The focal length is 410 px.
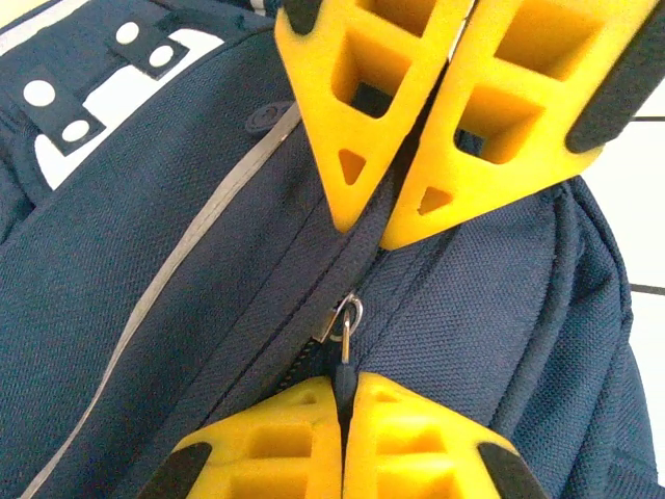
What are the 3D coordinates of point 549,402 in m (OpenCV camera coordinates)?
(0.057, 0.039, 0.106)

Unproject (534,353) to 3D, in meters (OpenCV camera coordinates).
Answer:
(0.050, 0.025, 0.100)

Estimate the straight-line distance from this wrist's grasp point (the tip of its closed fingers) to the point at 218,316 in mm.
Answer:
40

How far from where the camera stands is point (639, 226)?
0.185 meters

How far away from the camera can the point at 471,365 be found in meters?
0.095

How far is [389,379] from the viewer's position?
89 millimetres

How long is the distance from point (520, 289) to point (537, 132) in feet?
0.176

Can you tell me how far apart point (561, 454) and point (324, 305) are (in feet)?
0.241

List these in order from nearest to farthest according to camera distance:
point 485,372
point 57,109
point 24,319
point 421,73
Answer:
point 421,73, point 485,372, point 24,319, point 57,109

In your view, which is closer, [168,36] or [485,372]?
[485,372]

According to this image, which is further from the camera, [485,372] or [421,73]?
[485,372]

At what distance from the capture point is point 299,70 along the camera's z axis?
0.065m

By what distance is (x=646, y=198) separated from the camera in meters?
0.191

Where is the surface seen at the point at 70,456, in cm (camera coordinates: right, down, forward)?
(-7.2, 5.6, 11.2)

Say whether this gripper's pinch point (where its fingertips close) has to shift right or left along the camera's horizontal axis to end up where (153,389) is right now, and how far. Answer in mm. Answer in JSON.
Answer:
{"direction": "left", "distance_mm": 49}

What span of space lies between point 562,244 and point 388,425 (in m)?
0.071

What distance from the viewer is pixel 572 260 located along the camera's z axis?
10.7 centimetres

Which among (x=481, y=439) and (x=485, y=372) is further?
(x=485, y=372)

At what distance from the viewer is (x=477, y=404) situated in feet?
0.305

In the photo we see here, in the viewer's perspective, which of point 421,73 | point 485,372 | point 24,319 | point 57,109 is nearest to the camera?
point 421,73

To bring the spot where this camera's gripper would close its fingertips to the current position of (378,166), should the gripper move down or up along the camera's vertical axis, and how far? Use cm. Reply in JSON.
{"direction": "up", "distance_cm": 4.9}

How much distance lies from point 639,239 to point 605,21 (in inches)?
6.61

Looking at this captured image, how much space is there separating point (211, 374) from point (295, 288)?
2.8 centimetres

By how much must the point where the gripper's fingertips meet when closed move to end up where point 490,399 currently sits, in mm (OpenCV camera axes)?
(36, 0, 1)

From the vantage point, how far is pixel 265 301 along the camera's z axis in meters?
0.091

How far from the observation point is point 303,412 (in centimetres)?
7.5

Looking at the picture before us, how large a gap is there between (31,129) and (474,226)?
0.750ft
